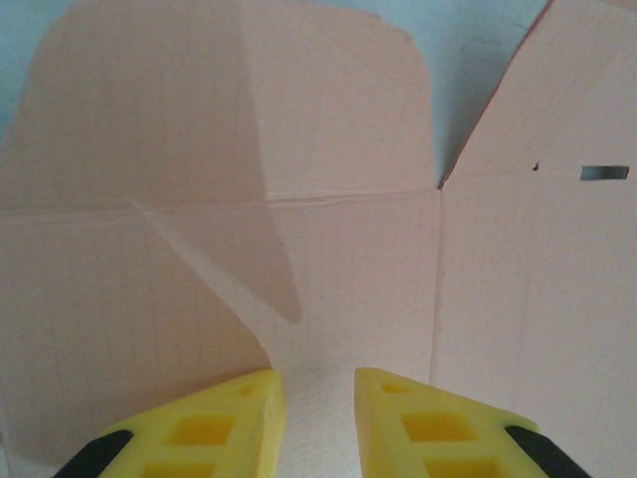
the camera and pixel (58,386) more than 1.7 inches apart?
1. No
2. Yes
2
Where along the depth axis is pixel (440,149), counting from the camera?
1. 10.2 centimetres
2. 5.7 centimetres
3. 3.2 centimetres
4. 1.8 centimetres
1
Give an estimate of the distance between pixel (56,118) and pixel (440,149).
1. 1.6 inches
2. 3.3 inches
2
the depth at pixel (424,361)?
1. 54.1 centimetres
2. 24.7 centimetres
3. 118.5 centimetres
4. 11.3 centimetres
4
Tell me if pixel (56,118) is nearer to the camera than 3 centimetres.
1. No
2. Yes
1
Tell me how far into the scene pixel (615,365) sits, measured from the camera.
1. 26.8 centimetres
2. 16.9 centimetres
2
